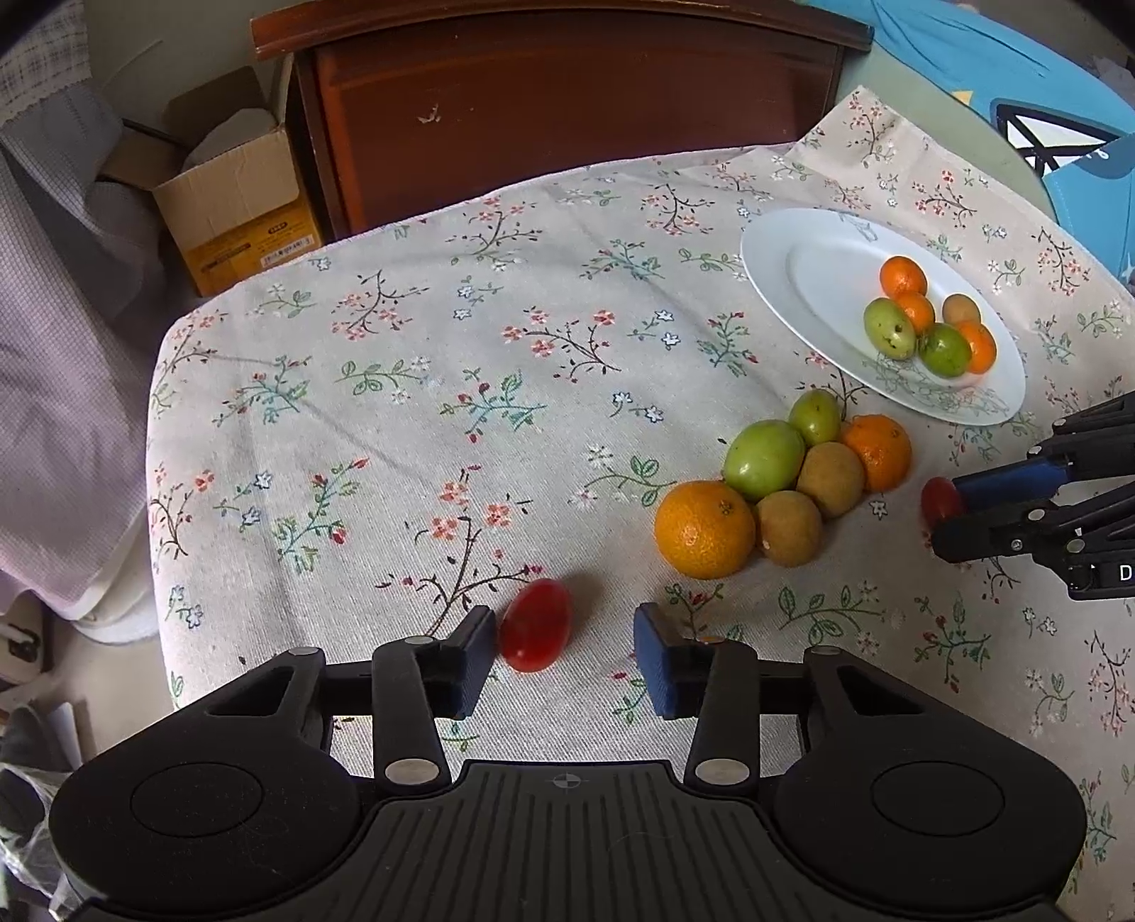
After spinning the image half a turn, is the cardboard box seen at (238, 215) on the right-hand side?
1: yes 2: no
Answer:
1
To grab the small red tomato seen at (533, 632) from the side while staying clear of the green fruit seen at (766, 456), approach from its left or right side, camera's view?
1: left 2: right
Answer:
1
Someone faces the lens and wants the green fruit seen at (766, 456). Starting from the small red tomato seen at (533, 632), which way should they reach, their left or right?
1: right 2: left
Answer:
2
